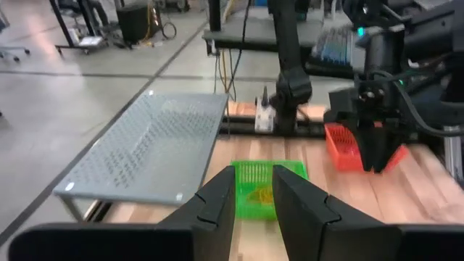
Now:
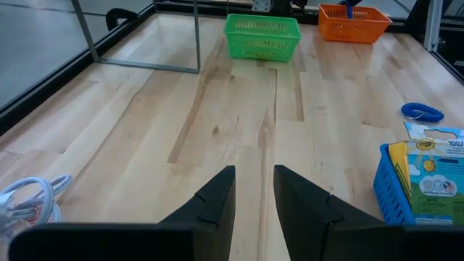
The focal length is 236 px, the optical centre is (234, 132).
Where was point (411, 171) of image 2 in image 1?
out of view
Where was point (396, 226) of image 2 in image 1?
on the gripper
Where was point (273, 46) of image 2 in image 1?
hidden
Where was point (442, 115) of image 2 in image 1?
out of view
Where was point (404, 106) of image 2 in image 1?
out of view
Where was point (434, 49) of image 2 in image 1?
[459, 174]
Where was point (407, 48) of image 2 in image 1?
[428, 173]
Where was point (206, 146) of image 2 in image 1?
out of view
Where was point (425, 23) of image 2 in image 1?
[443, 139]
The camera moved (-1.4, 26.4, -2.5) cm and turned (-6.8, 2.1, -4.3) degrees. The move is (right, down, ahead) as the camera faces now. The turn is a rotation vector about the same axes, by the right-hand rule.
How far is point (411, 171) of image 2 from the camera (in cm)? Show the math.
In image 1: out of view, so can't triangulate
Depth by eye ≈ 20.5 cm
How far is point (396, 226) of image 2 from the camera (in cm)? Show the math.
In image 1: it moves with the camera, so can't triangulate
Depth by eye ≈ 3.8 cm
